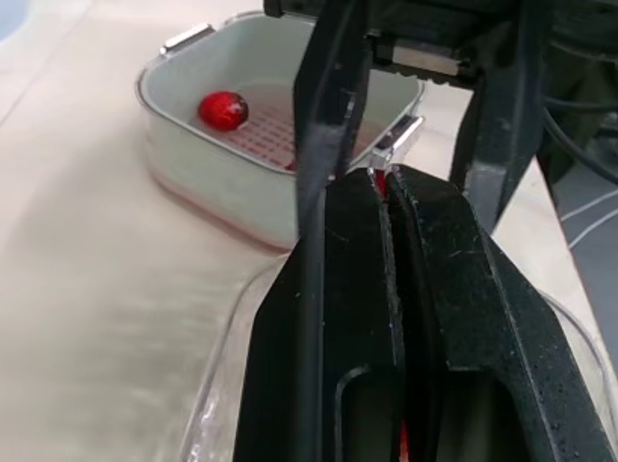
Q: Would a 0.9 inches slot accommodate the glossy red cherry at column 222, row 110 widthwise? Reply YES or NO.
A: NO
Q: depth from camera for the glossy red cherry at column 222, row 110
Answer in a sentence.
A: In camera coordinates, the glossy red cherry at column 222, row 110 has a depth of 15.4 inches.
